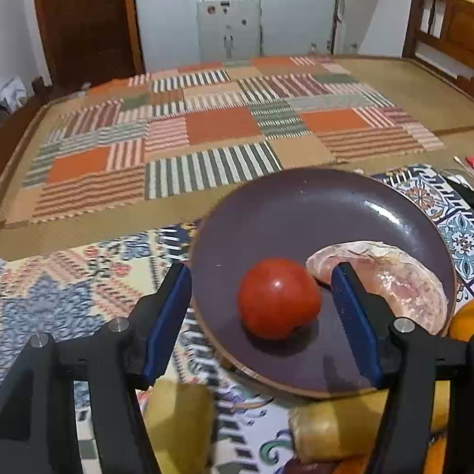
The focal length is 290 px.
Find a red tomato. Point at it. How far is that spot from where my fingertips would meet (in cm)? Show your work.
Where the fingertips would meet: at (262, 270), depth: about 13.1 cm
Red tomato: at (278, 298), depth: about 14.3 cm
Ahead = object depth - fingertip depth = 14.3 - 13.1 = 1.2 cm
Right of the fingertips: about 0.8 cm
Down from the fingertips: about 1.9 cm
Straight-line distance = sqrt(ahead^2 + right^2 + down^2) = sqrt(1.2^2 + 0.8^2 + 1.9^2) = 2.4 cm
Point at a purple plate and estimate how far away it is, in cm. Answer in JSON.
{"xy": [300, 201], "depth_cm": 25.1}
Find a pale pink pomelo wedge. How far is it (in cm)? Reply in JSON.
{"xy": [398, 282], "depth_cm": 16.7}
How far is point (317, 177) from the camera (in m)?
0.26
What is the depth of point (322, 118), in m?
0.78
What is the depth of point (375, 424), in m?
0.10
